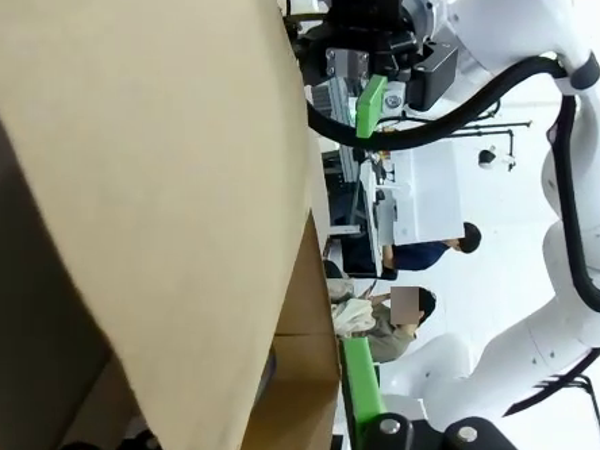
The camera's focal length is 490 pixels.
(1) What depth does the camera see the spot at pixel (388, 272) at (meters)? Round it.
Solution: Depth: 2.95 m.
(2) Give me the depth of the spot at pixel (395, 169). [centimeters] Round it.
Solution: That's 265 cm.
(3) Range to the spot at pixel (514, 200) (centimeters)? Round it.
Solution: Maybe 410 cm.
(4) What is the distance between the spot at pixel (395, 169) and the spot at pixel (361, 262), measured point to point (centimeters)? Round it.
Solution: approx 58 cm
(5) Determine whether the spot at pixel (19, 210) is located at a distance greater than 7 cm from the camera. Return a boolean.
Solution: true
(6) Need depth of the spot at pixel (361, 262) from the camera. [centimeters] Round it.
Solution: Approximately 284 cm.
